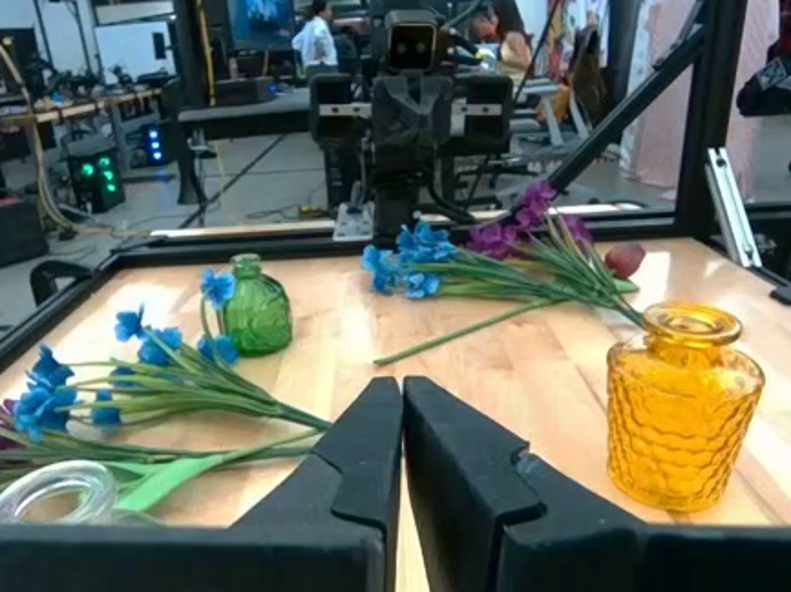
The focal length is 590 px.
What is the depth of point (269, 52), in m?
1.47
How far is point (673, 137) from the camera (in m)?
3.90
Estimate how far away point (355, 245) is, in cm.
75.1
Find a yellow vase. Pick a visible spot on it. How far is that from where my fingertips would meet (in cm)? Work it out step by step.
Where the fingertips would meet: pixel (401, 414), depth ≈ 11.0 cm
Yellow vase: pixel (684, 380), depth ≈ 28.8 cm
Forward = object depth - fingertip depth = 28.8 - 11.0 = 17.8 cm
Right of the fingertips ≈ 15.6 cm
Down from the fingertips ≈ 1.5 cm
Straight-line distance = √(forward² + right² + down²) = √(17.8² + 15.6² + 1.5²) = 23.7 cm
